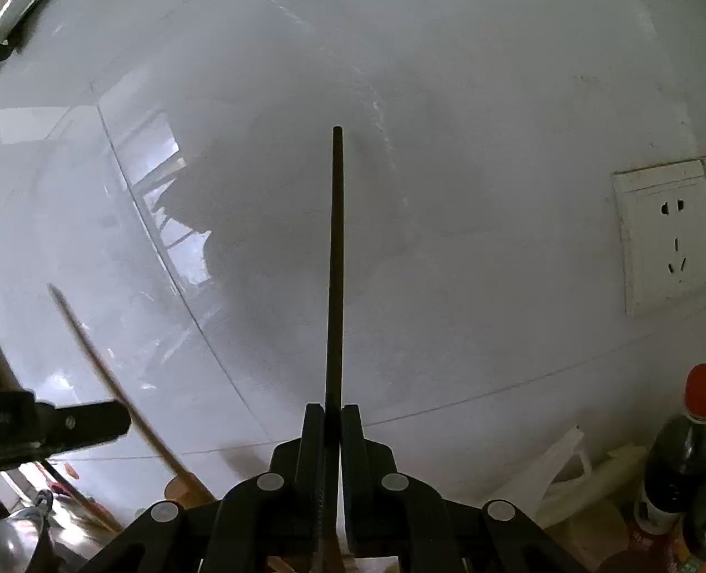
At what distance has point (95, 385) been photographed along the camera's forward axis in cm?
23.2

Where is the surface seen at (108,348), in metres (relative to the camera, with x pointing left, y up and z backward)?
(0.190, -0.043, -0.214)

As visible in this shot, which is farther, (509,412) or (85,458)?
(85,458)

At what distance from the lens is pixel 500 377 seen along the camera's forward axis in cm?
17.8

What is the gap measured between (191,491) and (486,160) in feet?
0.890

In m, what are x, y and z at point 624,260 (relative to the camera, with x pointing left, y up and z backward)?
(-0.148, 0.019, -0.144)

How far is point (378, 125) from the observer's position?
5.76 inches

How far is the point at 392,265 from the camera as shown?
16.8cm

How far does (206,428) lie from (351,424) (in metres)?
0.178

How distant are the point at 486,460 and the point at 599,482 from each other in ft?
0.316

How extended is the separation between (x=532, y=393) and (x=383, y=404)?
9.2 centimetres

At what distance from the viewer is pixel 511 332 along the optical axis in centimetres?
16.9

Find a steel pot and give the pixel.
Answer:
[5,559]

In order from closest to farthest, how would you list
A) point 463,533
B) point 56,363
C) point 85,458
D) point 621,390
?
1. point 463,533
2. point 621,390
3. point 56,363
4. point 85,458

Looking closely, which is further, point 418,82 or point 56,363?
point 56,363

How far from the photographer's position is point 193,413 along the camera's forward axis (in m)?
0.222

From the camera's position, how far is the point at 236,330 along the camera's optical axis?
0.631 feet

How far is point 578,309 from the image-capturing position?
0.158 m

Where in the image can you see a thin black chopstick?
(336, 281)
